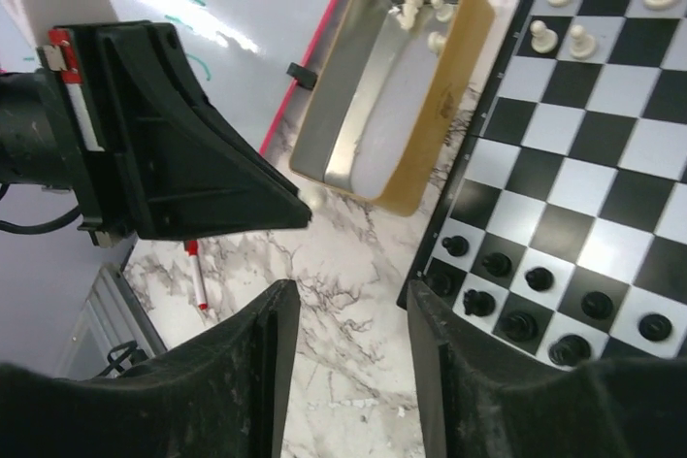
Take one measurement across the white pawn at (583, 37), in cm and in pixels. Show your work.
Actual size ≈ 2.1 cm
Endpoints: (583, 26), (583, 59)
Size in pixels = 59 - 26 = 33 px
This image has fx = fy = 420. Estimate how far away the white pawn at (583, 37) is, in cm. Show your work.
Depth = focal length * actual size / size in pixels = 420 * 2.1 / 33 = 26.7 cm
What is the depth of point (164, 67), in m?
0.200
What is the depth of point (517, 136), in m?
0.297
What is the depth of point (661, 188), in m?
0.241
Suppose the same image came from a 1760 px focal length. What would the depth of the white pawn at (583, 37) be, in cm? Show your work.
Depth = focal length * actual size / size in pixels = 1760 * 2.1 / 33 = 112.0 cm
